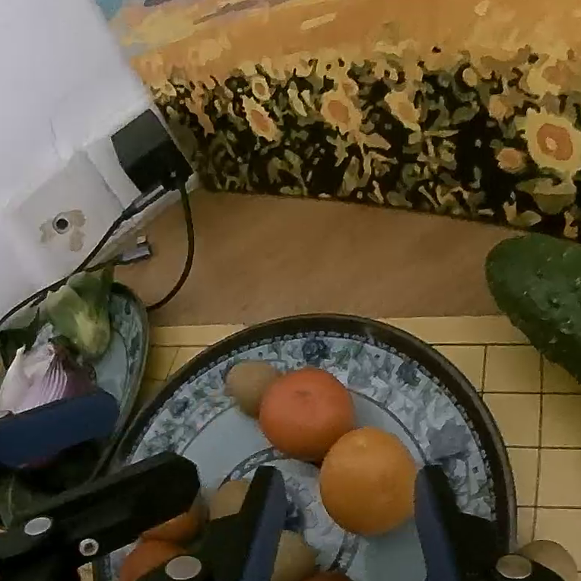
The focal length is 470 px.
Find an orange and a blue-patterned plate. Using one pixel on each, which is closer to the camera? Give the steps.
Orange: pixel (369, 480), depth: about 14.0 cm
Blue-patterned plate: pixel (451, 396), depth: about 16.6 cm
Compare the depths: 14.0 < 16.6
Answer: orange
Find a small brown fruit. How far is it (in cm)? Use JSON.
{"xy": [550, 552], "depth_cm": 11.9}
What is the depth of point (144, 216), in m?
0.35
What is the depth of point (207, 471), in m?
0.20
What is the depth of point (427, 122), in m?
0.20
